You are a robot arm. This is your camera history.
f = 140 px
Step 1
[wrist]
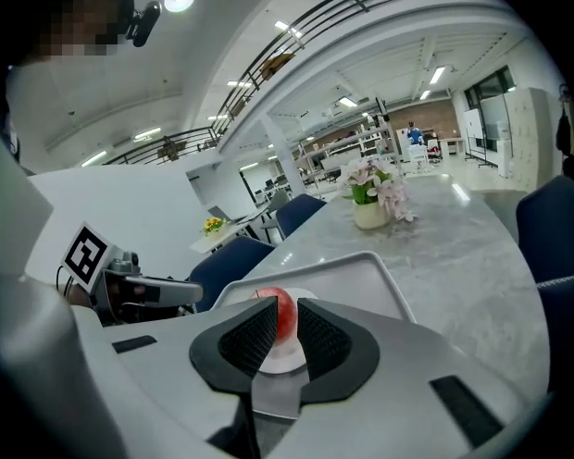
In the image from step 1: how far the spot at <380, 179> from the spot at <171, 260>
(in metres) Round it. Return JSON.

{"result_m": 2.9}

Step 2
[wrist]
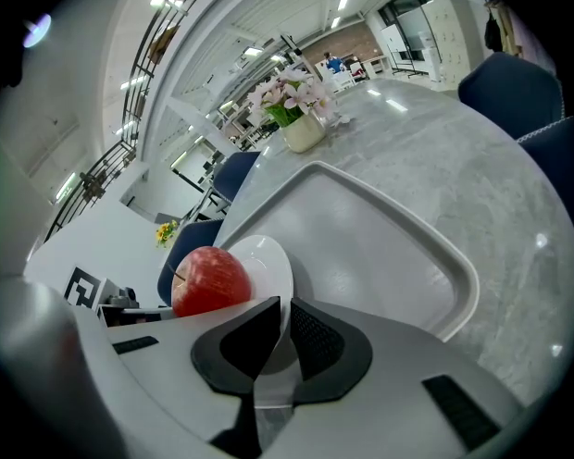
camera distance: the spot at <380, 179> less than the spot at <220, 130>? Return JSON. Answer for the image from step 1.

{"result": true}

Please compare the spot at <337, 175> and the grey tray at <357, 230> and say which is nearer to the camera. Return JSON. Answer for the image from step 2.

{"result": "grey tray at <357, 230>"}

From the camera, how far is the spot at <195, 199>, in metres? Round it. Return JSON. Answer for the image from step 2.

{"result_m": 4.6}

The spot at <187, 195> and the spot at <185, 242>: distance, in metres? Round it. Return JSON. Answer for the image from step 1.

{"result_m": 0.9}

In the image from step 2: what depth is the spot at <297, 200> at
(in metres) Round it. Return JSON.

{"result_m": 0.2}

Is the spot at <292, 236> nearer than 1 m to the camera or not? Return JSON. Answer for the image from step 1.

{"result": true}

